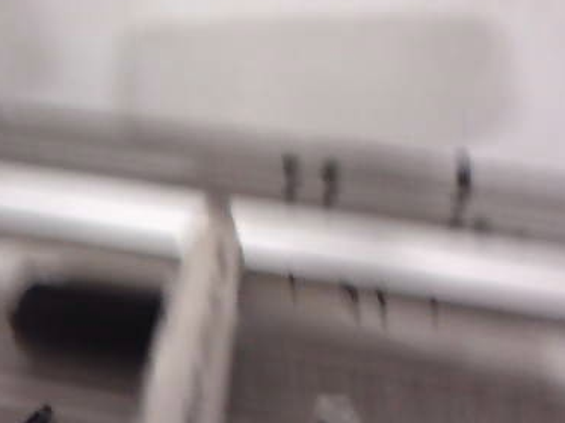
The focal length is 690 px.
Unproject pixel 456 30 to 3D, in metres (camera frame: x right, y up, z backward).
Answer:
(0.032, 0.033, -0.128)

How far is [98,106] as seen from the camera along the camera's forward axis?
0.151 m

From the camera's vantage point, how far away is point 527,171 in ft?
0.482

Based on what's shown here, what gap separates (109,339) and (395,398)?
0.062 meters

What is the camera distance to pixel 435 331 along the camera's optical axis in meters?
0.158

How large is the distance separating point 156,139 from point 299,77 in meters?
0.037

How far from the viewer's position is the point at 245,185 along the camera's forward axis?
0.511ft

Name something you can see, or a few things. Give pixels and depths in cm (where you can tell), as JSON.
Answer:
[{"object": "marker", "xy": [189, 367]}, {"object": "whiteboard tray", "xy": [535, 277], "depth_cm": 15.8}]

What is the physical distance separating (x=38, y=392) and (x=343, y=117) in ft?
0.278

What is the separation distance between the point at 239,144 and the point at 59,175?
4.4cm

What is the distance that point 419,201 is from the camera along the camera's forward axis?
153mm

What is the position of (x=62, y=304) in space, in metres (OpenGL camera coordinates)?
(-0.049, -0.021, -0.152)

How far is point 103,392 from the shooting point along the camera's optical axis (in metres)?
0.141

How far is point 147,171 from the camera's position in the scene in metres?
0.156

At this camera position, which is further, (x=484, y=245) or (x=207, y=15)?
(x=484, y=245)

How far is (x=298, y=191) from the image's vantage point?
155mm
